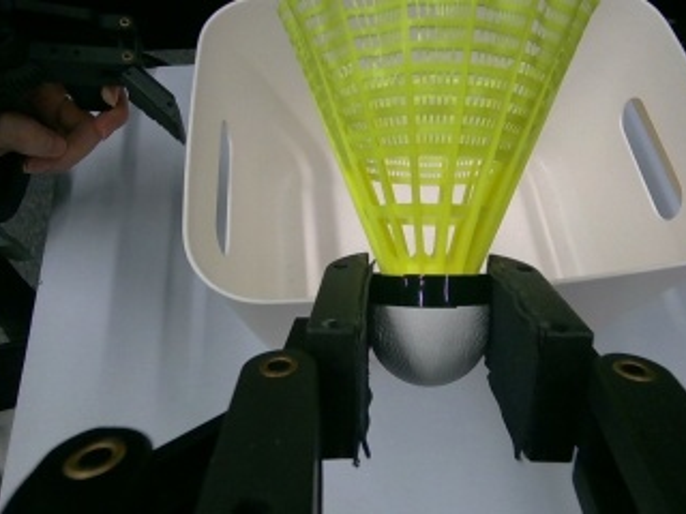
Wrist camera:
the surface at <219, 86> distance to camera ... 0.259 m
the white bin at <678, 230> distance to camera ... 0.239 m
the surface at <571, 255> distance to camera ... 0.337 m
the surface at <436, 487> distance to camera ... 0.284 m
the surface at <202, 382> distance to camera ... 0.316 m
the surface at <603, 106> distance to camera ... 0.299 m
